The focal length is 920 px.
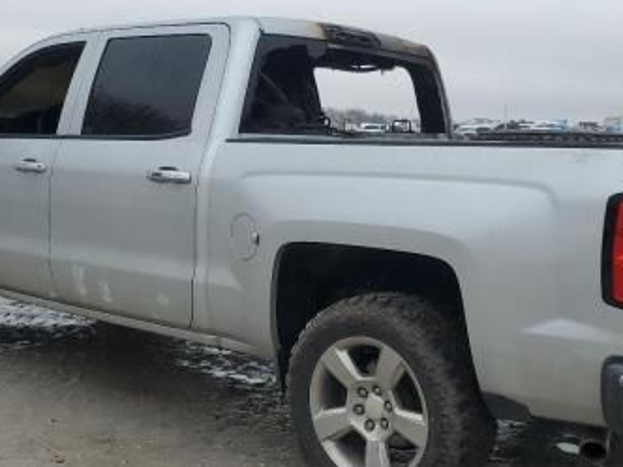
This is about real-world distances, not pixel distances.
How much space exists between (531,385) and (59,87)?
310 cm

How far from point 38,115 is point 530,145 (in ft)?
9.82

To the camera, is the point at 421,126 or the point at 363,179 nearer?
the point at 363,179

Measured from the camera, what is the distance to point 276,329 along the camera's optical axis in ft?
12.5

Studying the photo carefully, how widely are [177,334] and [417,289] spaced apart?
4.04ft

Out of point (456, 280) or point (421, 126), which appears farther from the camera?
point (421, 126)

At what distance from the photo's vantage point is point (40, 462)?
13.2ft

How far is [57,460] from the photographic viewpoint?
4053mm

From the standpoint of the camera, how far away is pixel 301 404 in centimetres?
364

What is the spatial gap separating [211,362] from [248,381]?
48 centimetres

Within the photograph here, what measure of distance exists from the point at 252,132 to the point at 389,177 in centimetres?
100

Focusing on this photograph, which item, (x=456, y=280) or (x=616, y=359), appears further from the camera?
(x=456, y=280)

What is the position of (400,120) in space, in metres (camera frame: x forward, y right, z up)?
(5.42, 0.52, 0.66)

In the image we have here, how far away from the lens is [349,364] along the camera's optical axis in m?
3.47

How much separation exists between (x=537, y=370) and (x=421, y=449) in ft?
1.89

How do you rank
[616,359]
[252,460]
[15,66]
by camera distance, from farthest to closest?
[15,66] > [252,460] > [616,359]

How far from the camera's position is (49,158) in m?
4.72

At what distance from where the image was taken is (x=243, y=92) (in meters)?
4.11

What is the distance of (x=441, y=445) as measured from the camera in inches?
127

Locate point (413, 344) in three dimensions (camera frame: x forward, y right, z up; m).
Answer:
(3.27, 0.37, -0.40)

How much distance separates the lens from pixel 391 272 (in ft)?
12.0

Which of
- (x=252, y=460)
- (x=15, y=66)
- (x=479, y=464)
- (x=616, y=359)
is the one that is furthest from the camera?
(x=15, y=66)

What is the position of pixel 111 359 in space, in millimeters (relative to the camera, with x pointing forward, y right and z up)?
(5763, -1248, -787)
